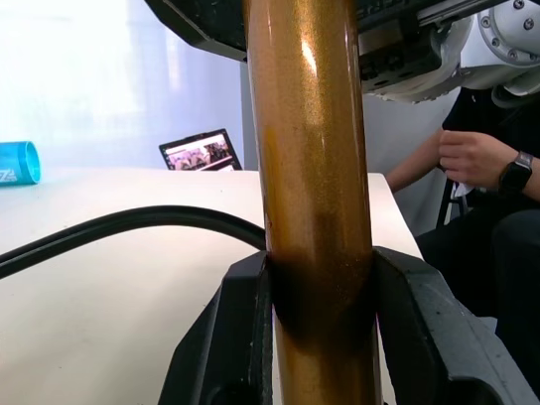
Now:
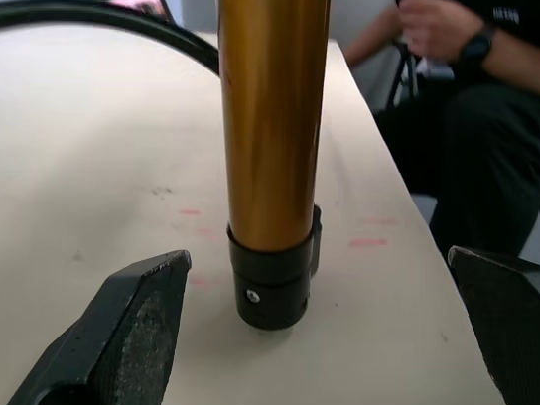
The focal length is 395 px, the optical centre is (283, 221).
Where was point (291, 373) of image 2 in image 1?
out of view
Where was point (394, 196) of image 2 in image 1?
hidden
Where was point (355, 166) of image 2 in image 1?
hidden
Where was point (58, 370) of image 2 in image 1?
on the gripper
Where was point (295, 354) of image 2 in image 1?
out of view
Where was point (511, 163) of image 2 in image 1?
out of view
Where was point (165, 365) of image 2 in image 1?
on the gripper
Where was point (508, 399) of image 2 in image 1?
on the gripper
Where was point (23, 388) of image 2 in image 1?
on the gripper
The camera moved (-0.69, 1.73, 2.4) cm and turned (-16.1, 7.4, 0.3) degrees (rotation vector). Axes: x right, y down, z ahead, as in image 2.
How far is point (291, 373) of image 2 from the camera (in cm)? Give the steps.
Match in image 1: out of view, so can't triangulate
Depth by eye ~ 13.4 cm
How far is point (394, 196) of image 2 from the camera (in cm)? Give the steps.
Match in image 1: hidden, so can't triangulate
Depth by eye ~ 24.6 cm
